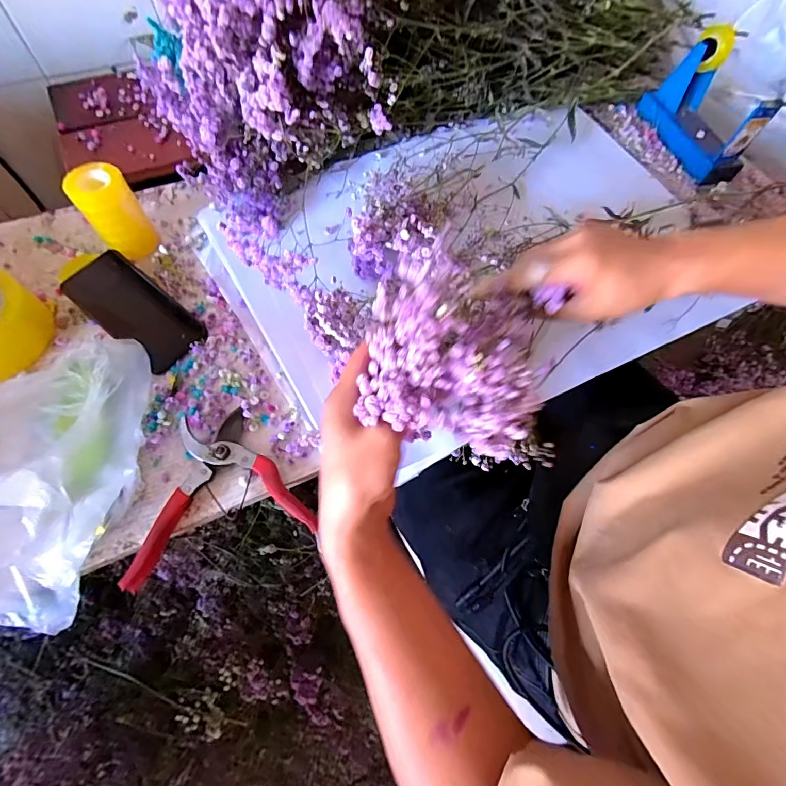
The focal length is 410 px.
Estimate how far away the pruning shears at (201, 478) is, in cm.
39.4
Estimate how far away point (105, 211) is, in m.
0.46
